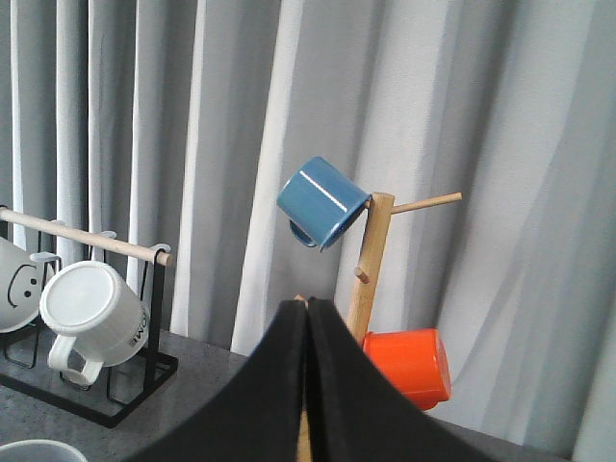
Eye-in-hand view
What would the white mug at (99, 320) measure tip to tip?
A) 116 mm B) 224 mm
-> A)
For this image, determine the depth of the white mug at (99, 320).
A) 95 mm B) 976 mm C) 449 mm D) 207 mm
-> C)
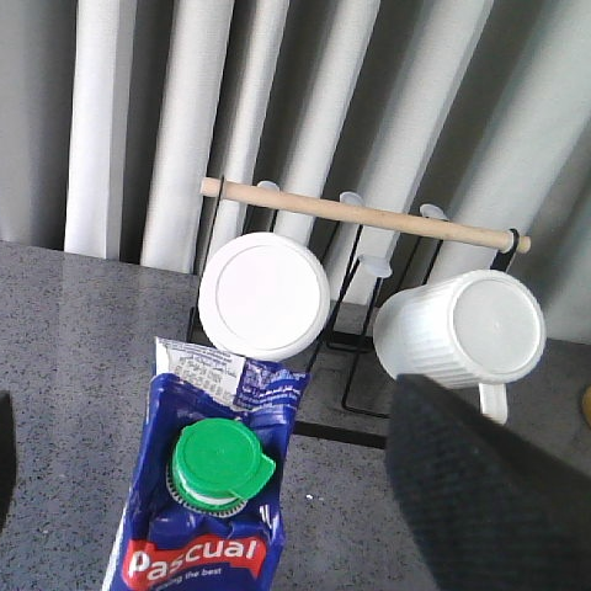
For this image, determine the depth of the green cap.
A) 211 mm B) 102 mm
-> A)
